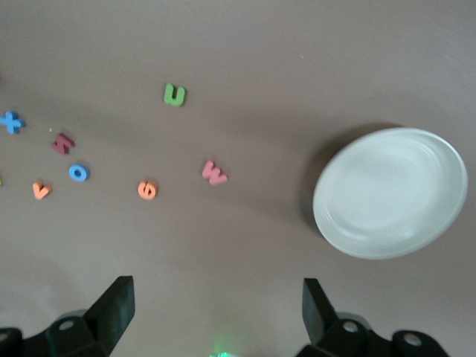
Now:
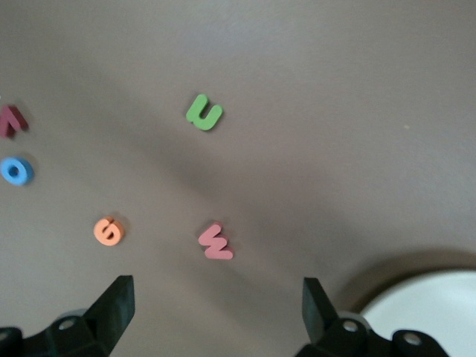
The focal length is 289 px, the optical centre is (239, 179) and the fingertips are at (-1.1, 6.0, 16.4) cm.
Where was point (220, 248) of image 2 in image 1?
[218, 176]
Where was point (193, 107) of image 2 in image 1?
[166, 93]
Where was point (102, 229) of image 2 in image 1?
[143, 190]
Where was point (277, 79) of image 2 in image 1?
[211, 57]
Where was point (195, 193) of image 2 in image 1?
[189, 146]
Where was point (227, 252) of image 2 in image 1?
[223, 177]
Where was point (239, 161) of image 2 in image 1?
[208, 117]
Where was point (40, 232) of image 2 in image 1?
[107, 205]
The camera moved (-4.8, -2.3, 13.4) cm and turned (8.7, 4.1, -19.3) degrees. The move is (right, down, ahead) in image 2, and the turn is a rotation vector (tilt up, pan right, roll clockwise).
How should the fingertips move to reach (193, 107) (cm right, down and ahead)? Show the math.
In image 1: (166, 93)
Lens distortion: small
Without the rotation = (166, 93) rotated by (-8.7, -4.1, 19.3) degrees = (172, 115)
Parallax in x = 172 - 193 = -21 px
Pixels from centre = 172 - 239 = -67 px
Depth = (focal length * move right - pixels from centre * move ahead) / parallax = (289 * (-4.8) - (-67) * 13.4) / (-21) = (-1387.2 - (-897.8)) / (-21) = -489.4 / (-21) = 23.3 cm
Right of the camera = (x - centre x) * depth / focal length = (193 - 239) * 23.3 / 289 = -3.7 cm
Down from the camera = (y - centre y) * depth / focal length = (107 - 179) * 23.3 / 289 = -5.8 cm
Offset = (right, down, depth) - fingertips = (-3.7, -5.8, 23.3) - (-1.1, 6.0, 16.4) = (-2.6, -11.8, 6.9) cm
Between the fingers? no
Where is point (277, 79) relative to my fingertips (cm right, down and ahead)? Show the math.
In image 1: (211, 57)
Lens distortion: small
Without the rotation = (211, 57) rotated by (-8.7, -4.1, 19.3) degrees = (225, 99)
Parallax in x = 225 - 277 = -52 px
Pixels from centre = 225 - 239 = -14 px
Depth = (focal length * move right - pixels from centre * move ahead) / parallax = (289 * (-4.8) - (-14) * 13.4) / (-52) = (-1387.2 - (-187.6)) / (-52) = -1199.6 / (-52) = 23.1 cm
Right of the camera = (x - centre x) * depth / focal length = (277 - 239) * 23.1 / 289 = 3.0 cm
Down from the camera = (y - centre y) * depth / focal length = (79 - 179) * 23.1 / 289 = -8.0 cm
Offset = (right, down, depth) - fingertips = (3.0, -8.0, 23.1) - (-1.1, 6.0, 16.4) = (4.1, -14.0, 6.7) cm
Between the fingers? no
